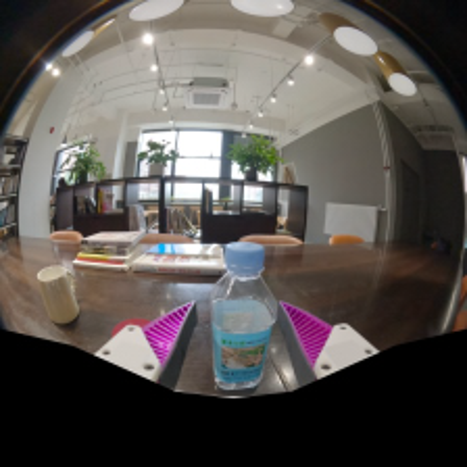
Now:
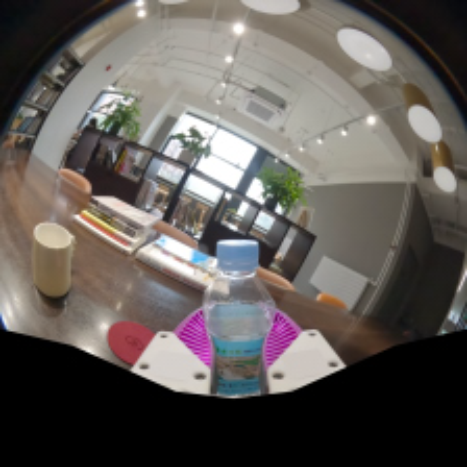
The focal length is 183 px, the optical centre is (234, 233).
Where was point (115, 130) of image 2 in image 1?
[84, 178]
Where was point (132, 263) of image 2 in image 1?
[132, 277]
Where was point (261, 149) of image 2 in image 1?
[225, 131]
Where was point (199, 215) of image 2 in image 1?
[196, 217]
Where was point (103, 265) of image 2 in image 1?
[105, 287]
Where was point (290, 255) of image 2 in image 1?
[292, 215]
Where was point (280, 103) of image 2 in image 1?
[221, 83]
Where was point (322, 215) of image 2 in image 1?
[309, 166]
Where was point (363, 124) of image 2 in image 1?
[304, 66]
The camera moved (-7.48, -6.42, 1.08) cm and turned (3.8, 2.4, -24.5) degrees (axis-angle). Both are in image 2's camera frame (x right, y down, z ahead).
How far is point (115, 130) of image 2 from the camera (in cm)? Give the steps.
Same point in image 1: (84, 178)
Lens distortion: too large to triangulate
Depth: about 144.0 cm
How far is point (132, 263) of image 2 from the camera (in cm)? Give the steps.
Same point in image 1: (132, 277)
Lens distortion: too large to triangulate
Depth: about 42.0 cm
